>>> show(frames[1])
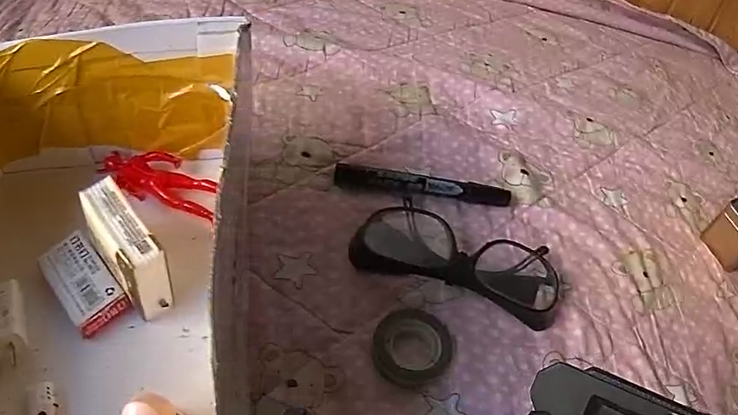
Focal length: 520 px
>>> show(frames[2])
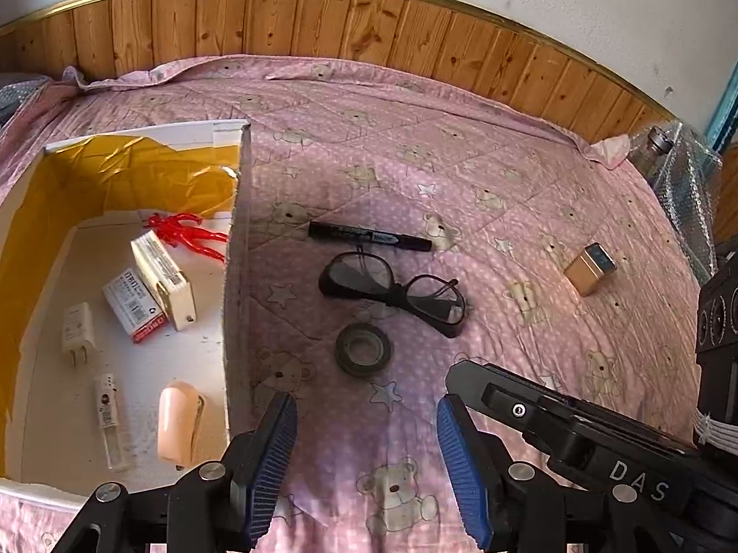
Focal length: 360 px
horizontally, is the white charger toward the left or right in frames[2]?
left
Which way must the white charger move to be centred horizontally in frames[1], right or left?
right
